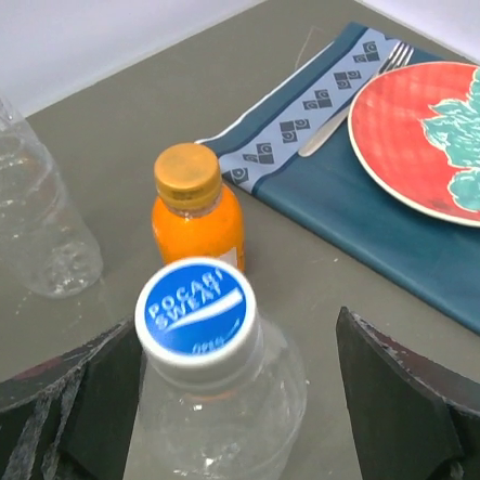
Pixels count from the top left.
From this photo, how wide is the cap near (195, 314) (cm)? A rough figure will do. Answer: 3 centimeters
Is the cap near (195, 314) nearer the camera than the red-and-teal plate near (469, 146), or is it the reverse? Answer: the cap
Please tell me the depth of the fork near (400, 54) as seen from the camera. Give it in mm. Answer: 496 millimeters
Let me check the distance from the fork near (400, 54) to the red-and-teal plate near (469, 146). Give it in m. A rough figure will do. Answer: 0.16 meters
